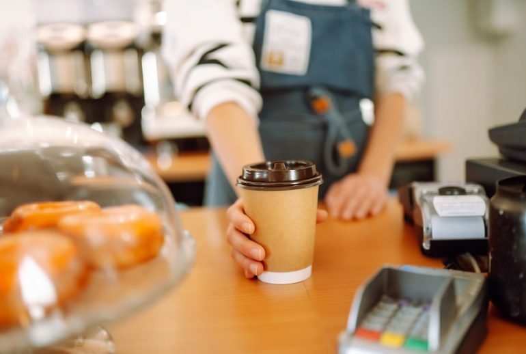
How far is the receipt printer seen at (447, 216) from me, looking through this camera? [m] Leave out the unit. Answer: 0.829
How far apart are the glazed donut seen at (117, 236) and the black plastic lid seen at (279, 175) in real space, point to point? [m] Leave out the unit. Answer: 0.179
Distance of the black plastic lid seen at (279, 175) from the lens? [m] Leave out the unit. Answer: 0.757
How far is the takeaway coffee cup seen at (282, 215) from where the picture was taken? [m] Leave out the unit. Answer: 0.771
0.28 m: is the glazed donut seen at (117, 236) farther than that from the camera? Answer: Yes.
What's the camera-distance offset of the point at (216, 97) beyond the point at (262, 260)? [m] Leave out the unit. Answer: 0.277
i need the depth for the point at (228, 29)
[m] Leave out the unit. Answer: 1.109
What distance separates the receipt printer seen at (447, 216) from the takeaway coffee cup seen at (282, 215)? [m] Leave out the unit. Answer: 0.187
